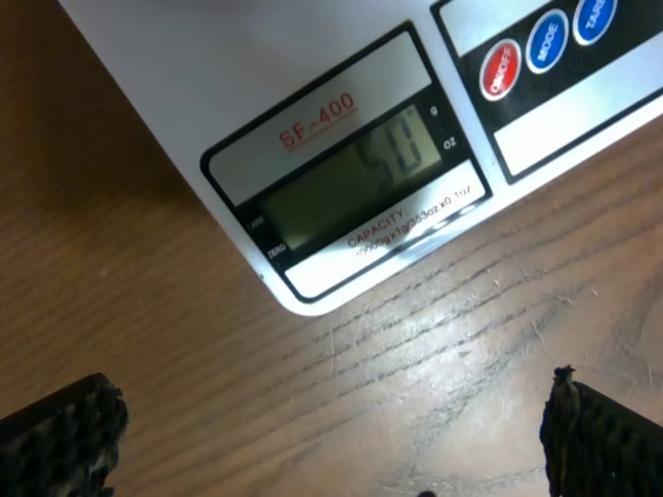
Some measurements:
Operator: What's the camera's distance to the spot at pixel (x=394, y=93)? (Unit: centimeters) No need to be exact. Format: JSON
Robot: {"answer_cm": 12}
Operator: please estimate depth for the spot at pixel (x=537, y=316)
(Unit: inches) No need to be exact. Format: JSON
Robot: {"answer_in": 7}
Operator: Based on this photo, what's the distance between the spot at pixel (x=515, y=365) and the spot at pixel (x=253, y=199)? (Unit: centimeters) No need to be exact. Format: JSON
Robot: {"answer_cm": 12}
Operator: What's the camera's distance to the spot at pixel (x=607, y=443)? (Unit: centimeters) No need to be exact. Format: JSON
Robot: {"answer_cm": 8}
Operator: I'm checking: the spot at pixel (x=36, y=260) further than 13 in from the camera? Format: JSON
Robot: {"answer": false}
